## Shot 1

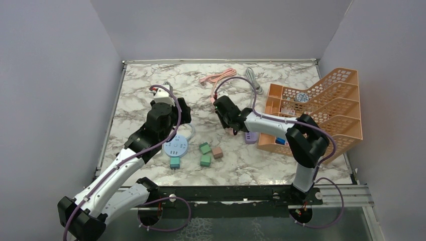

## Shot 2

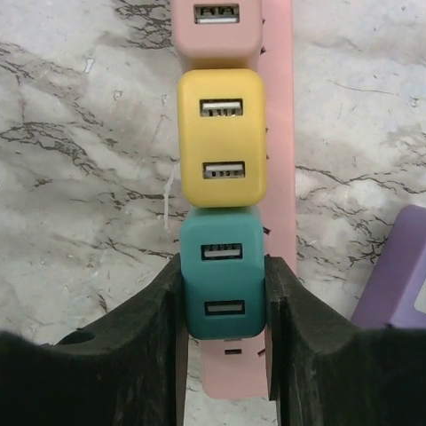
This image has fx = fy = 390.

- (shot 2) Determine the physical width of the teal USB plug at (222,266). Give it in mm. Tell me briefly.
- A grasp on the teal USB plug at (222,266) requires a jaw opening of about 25mm.
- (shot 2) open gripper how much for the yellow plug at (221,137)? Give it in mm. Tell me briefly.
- The width of the yellow plug at (221,137) is 25mm.
